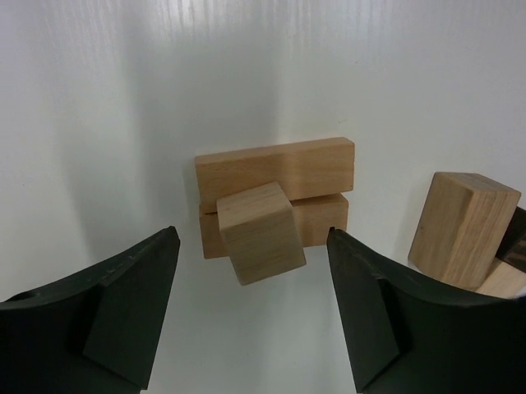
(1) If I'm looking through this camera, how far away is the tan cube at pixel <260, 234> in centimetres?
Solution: 12.6 cm
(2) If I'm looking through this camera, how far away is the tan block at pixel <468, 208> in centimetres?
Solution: 15.8 cm
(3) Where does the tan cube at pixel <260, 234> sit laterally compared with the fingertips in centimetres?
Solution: 0.4 cm right
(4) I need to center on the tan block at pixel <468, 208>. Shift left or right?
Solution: right
